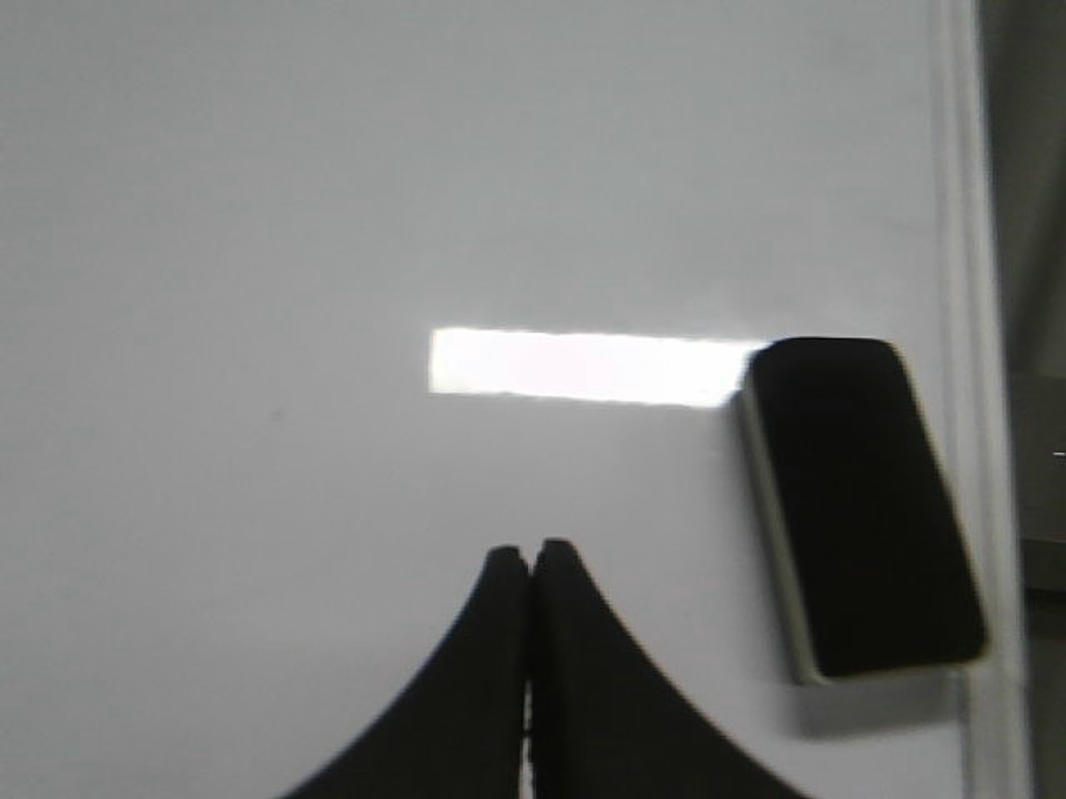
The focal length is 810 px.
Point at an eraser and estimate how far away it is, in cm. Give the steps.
Position in the image: (861, 508)
Endpoints: (819, 338), (895, 672)
Apparent size = √((895 − 819)² + (672 − 338)²) = 343 px
Physical size ≈ 11.0 cm
Distance = focal length × physical size ÷ apparent size = 810 × 11.0 ÷ 343 = 26.0 cm
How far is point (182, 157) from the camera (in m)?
0.355
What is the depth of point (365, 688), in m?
0.257
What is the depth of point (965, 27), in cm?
39.0
